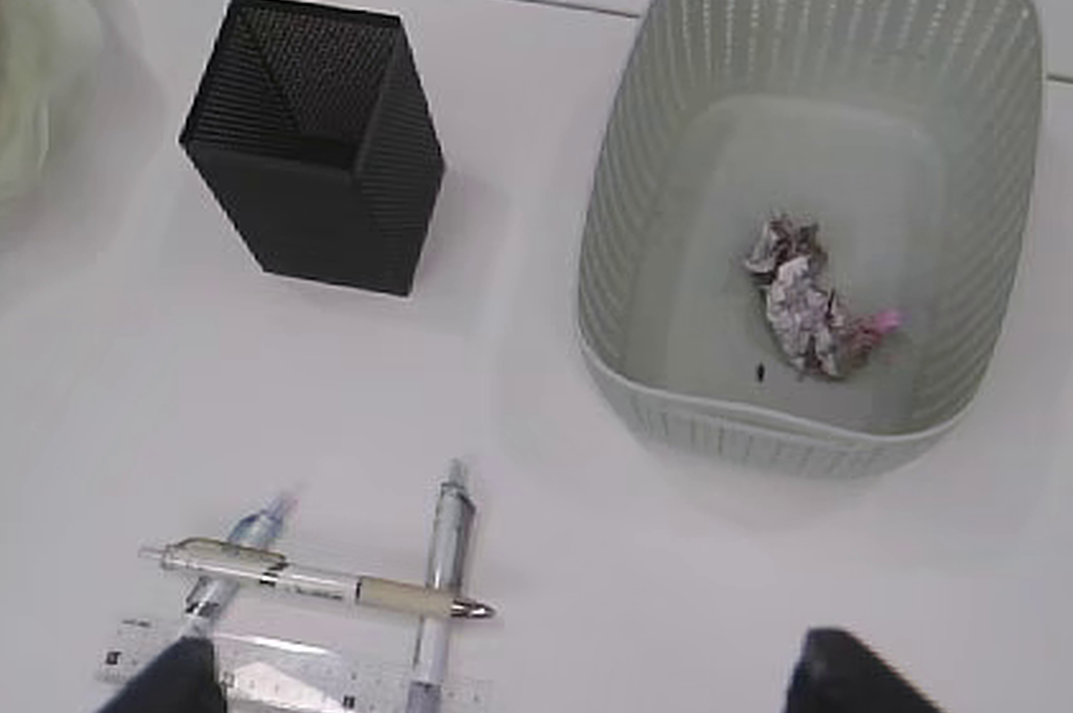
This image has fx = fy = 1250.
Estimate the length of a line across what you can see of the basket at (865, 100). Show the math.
True size ≈ 16.0 cm
Opposite edges: (604, 140), (1020, 244)
Apparent size = sqrt((1020 - 604)^2 + (244 - 140)^2) = 429 px
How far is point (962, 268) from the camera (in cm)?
51.1
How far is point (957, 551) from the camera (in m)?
0.50
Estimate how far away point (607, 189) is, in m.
0.50
